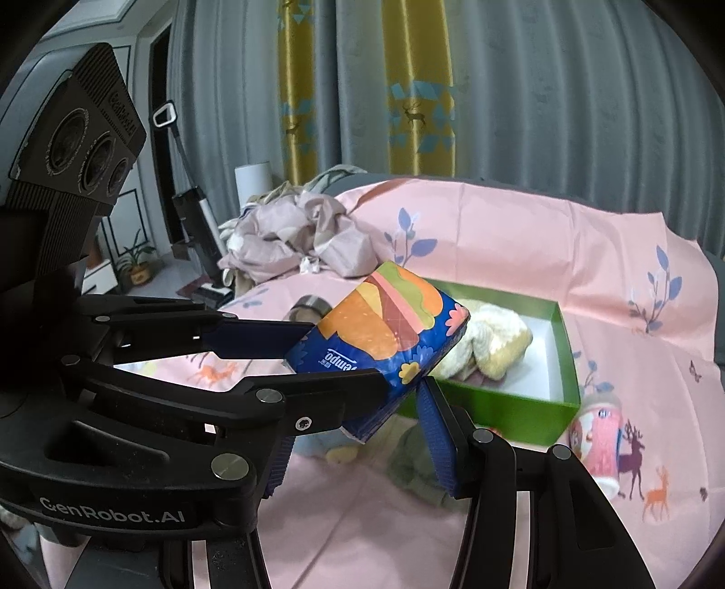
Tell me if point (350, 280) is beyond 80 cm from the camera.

no

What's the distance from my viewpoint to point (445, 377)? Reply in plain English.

From the viewpoint of this photo, point (445, 377) is 27.4 cm away.

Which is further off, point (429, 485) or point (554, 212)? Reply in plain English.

Between point (429, 485) and point (554, 212), the object deeper in the scene is point (554, 212).

